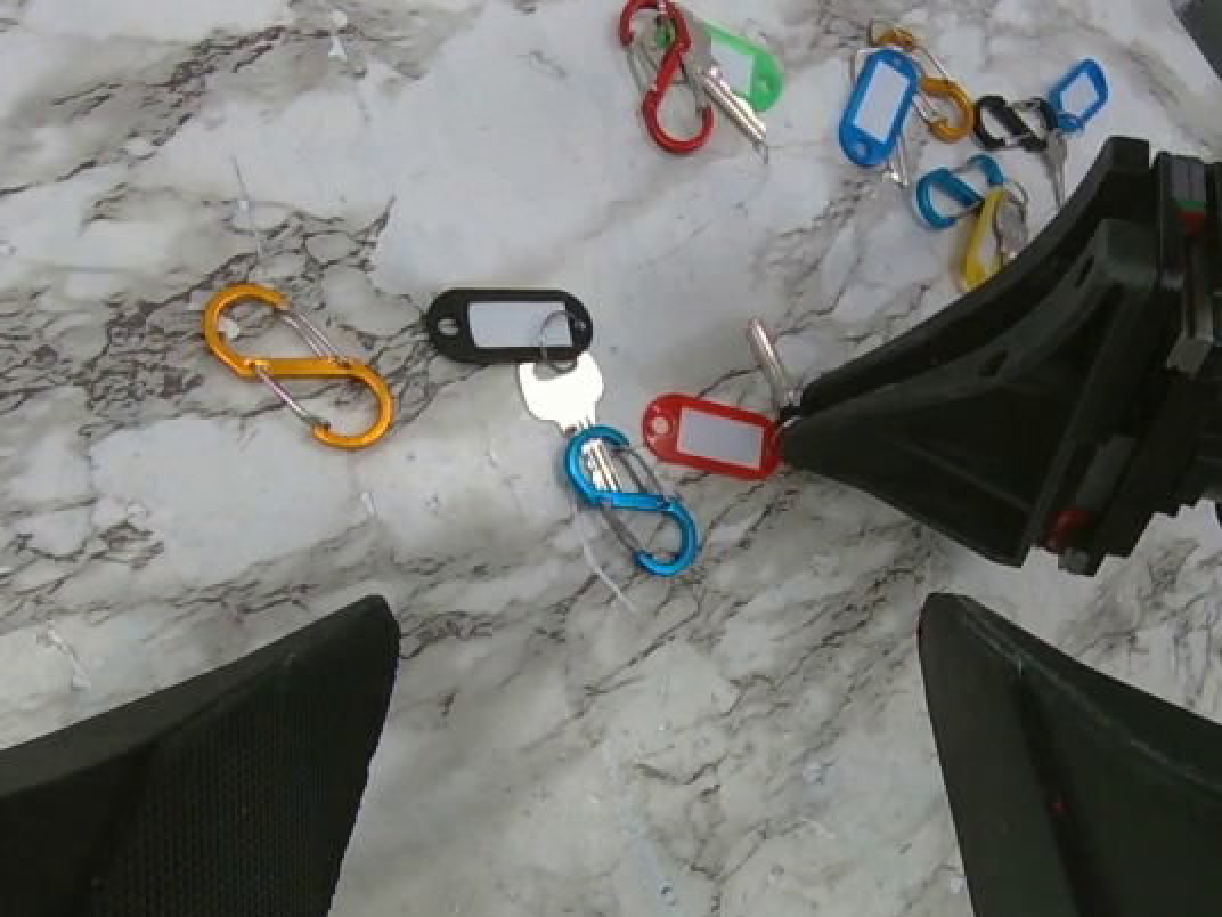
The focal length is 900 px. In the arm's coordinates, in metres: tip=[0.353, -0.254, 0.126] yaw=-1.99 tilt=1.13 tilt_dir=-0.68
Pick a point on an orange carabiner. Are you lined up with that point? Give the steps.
Orange carabiner: at (324, 366)
Where the gripper would land if lowered straight down: (480, 638)
Gap right in the image ≈ -0.046 m
Gap up in the image ≈ 0.068 m
Image right, in the arm's axes = (cos(yaw), sin(yaw)) = (cos(-1.99), sin(-1.99)) = (-0.407, -0.913)
Image up, in the arm's axes = (-sin(yaw), cos(yaw)) = (0.913, -0.407)
Move = gap right * image right + gap up * image up = -0.046 * (-0.407, -0.913) + 0.068 * (0.913, -0.407) = (0.081, 0.014) m
Goal = tip + move = (0.353, -0.254) + (0.081, 0.014) = (0.434, -0.240) m
Distance to move = sqrt(0.081^2 + 0.014^2) = 0.082 m
Lined up (within 0.02 m)? 0.082 >= 0.02, so no
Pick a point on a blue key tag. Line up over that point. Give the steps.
Blue key tag: at (872, 122)
Where the gripper would land if lowered straight down: (480, 638)
Gap right in the image ≈ 0.134 m
Gap up in the image ≈ 0.192 m
Image right, in the arm's axes = (cos(yaw), sin(yaw)) = (cos(-1.99), sin(-1.99)) = (-0.407, -0.913)
Image up, in the arm's axes = (-sin(yaw), cos(yaw)) = (0.913, -0.407)
Move = gap right * image right + gap up * image up = 0.134 * (-0.407, -0.913) + 0.192 * (0.913, -0.407) = (0.121, -0.200) m
Goal = tip + move = (0.353, -0.254) + (0.121, -0.200) = (0.474, -0.454) m
Distance to move = sqrt(0.121^2 + (-0.200)^2) = 0.234 m
Lined up already (within 0.02 m)? 0.234 >= 0.02, so no
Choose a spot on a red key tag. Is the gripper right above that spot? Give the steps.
Red key tag: at (696, 434)
Where the gripper would land if lowered straight down: (480, 638)
Gap right in the image ≈ 0.064 m
Gap up in the image ≈ 0.065 m
Image right, in the arm's axes = (cos(yaw), sin(yaw)) = (cos(-1.99), sin(-1.99)) = (-0.407, -0.913)
Image up, in the arm's axes = (-sin(yaw), cos(yaw)) = (0.913, -0.407)
Move = gap right * image right + gap up * image up = 0.064 * (-0.407, -0.913) + 0.065 * (0.913, -0.407) = (0.033, -0.085) m
Goal = tip + move = (0.353, -0.254) + (0.033, -0.085) = (0.386, -0.339) m
Distance to move = sqrt(0.033^2 + (-0.085)^2) = 0.091 m
Lined up (within 0.02 m)? 0.091 >= 0.02, so no
